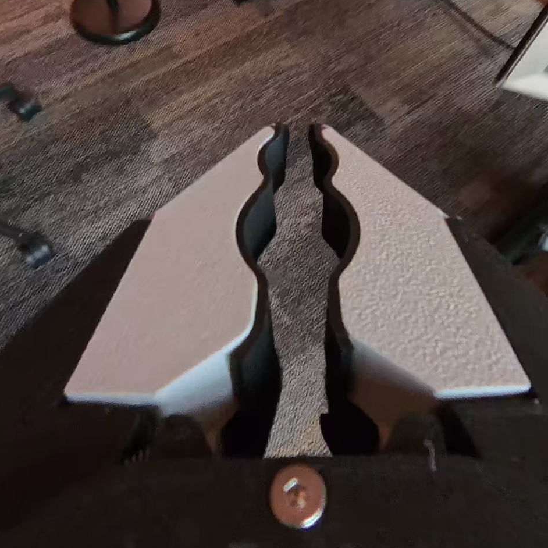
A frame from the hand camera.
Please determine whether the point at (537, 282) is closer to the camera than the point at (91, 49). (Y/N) Y
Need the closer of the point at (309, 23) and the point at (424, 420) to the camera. the point at (424, 420)
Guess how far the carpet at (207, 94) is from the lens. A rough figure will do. 119 cm
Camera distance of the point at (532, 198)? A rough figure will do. 112 cm
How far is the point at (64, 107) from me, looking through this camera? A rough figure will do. 118 cm
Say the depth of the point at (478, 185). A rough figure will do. 113 cm
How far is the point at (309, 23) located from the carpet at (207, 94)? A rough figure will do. 40 cm
